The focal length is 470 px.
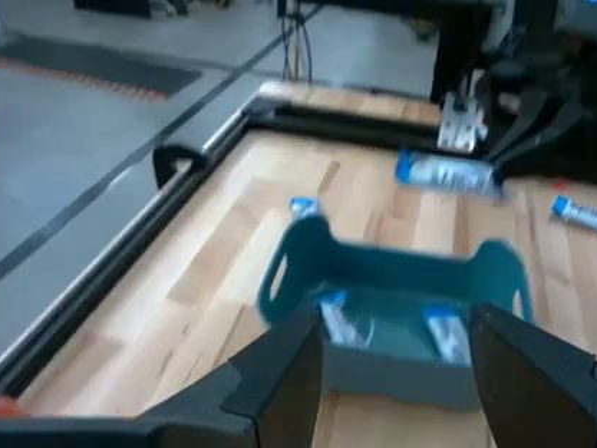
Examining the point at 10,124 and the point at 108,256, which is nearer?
the point at 108,256

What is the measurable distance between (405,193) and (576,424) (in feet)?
1.761

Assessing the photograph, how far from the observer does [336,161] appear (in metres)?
0.642

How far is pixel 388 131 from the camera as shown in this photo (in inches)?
26.97

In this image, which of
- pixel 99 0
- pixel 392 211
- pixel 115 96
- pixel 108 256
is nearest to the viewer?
pixel 108 256

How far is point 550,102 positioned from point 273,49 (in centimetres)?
333.7

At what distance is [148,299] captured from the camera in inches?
17.88

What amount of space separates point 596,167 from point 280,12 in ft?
2.869

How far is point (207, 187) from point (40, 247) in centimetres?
148.1

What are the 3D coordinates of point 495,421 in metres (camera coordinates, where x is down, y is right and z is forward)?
(0.039, 0.039, 0.086)

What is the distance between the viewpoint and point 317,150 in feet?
2.185

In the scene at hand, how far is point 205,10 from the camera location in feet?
13.586

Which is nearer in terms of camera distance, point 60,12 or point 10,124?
point 10,124

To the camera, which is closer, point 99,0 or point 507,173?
point 507,173

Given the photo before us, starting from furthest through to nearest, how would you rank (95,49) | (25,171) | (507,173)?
(95,49), (25,171), (507,173)

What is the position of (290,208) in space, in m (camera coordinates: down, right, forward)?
(-0.018, -0.008, 0.560)

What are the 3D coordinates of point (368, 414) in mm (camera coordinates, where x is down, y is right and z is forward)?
(148, 54, 352)

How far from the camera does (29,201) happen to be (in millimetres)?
2038

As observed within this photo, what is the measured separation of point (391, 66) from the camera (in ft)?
10.605

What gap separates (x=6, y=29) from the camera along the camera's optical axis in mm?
3678

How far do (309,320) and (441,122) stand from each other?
0.661 m

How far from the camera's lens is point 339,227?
53.3 cm

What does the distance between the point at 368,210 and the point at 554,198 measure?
9.76 inches
